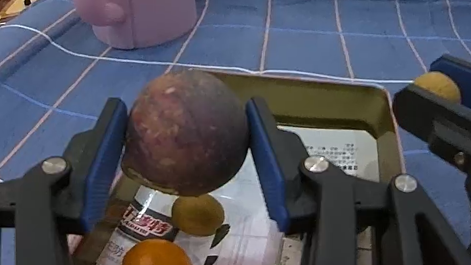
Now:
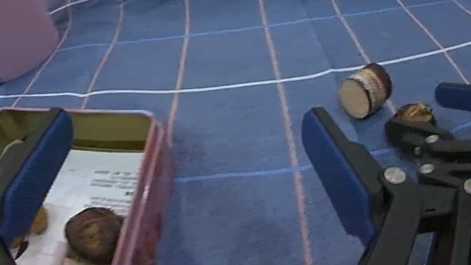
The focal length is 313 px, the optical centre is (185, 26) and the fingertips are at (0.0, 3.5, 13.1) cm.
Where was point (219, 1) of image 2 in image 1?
[362, 8]
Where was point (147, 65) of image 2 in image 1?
[313, 53]
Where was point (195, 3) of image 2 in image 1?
[341, 5]
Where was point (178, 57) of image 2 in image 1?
[341, 50]
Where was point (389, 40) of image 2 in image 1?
out of view
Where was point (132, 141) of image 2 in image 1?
[340, 119]
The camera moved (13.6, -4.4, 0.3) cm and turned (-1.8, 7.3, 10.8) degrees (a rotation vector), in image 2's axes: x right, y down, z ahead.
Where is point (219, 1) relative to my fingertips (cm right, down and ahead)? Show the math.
In image 1: (362, 8)
Lens distortion: too large to triangulate
Depth ≈ 38.1 cm
Right of the camera = (x - centre x) * depth / focal length = (219 - 185) * 38.1 / 313 = 4.1 cm
Down from the camera = (y - centre y) * depth / focal length = (1 - 26) * 38.1 / 313 = -3.0 cm
Offset = (right, down, depth) - fingertips = (4.1, -3.0, 38.1) - (0.0, 3.5, 13.1) = (4.1, -6.5, 25.0) cm
Between the fingers? no
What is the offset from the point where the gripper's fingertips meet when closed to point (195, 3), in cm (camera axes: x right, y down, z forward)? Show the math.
In image 1: (341, 5)
Lens distortion: too large to triangulate
Depth ≈ 38.9 cm
Right of the camera = (x - centre x) * depth / focal length = (195 - 185) * 38.9 / 313 = 1.2 cm
Down from the camera = (y - centre y) * depth / focal length = (3 - 26) * 38.9 / 313 = -2.9 cm
Offset = (right, down, depth) - fingertips = (1.2, -2.9, 38.9) - (0.0, 3.5, 13.1) = (1.2, -6.4, 25.8) cm
Between the fingers? no
